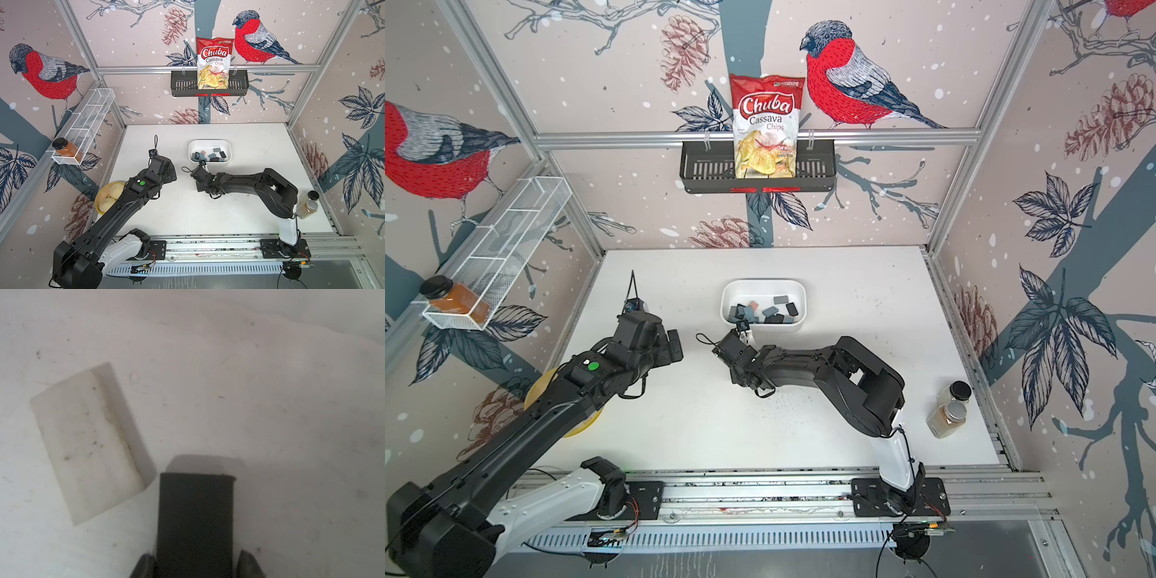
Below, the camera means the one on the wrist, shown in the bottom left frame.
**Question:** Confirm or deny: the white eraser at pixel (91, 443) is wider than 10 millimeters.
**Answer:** Yes.

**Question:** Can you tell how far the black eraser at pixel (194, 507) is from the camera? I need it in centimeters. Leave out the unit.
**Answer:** 9.2

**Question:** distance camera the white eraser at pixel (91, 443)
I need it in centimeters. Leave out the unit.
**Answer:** 9.5

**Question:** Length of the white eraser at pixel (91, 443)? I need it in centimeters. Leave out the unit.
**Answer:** 4.4

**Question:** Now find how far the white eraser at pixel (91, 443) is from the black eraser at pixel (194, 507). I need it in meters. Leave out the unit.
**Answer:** 0.040

